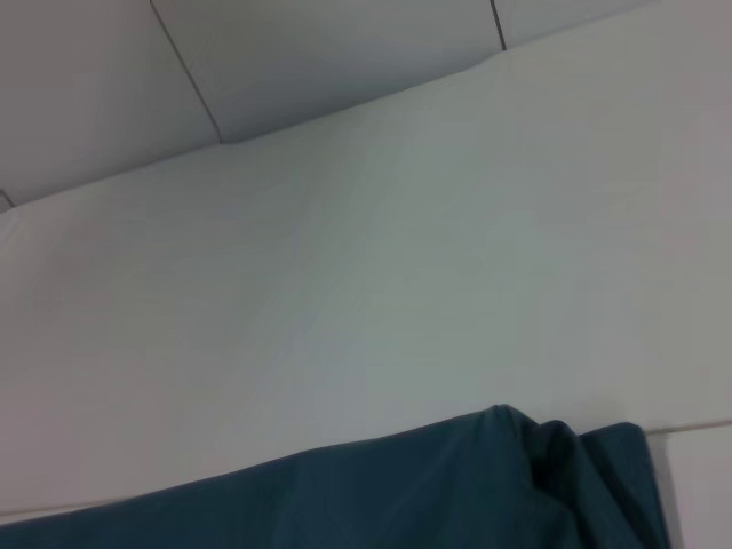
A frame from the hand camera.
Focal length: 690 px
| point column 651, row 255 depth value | 17.0 inches |
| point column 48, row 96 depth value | 38.4 inches |
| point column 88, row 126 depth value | 39.1 inches |
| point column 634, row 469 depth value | 12.5 inches |
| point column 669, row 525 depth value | 11.5 inches |
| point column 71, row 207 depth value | 39.0 inches |
